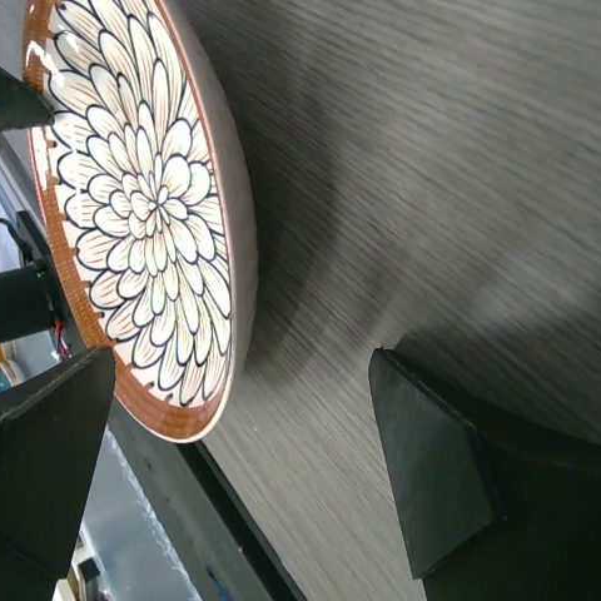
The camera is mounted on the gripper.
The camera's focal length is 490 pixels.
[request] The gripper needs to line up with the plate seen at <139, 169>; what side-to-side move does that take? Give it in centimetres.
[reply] Left: 5.0 centimeters
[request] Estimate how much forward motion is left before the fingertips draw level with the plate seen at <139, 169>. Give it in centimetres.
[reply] 11.6 centimeters
